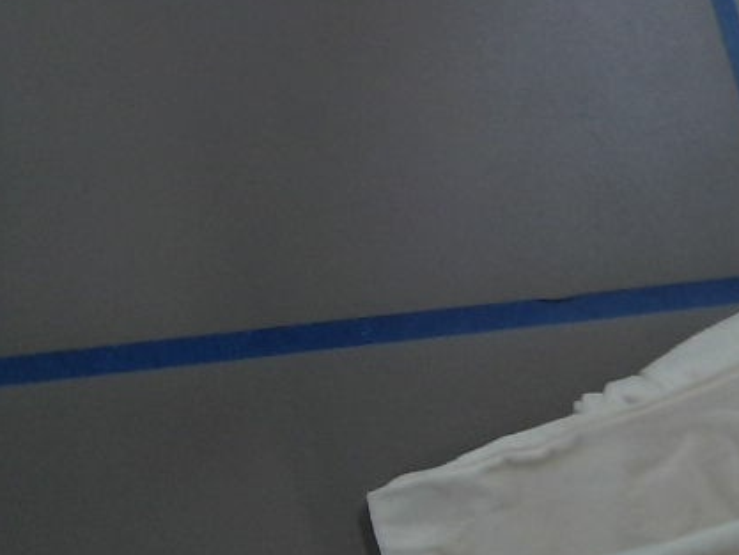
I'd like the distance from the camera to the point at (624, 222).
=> 0.309 m.
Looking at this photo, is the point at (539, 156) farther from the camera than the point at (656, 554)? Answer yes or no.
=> Yes.
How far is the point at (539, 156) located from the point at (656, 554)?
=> 0.149 m.
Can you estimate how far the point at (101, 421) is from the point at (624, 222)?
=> 0.202 m.
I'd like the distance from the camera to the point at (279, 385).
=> 0.294 m.
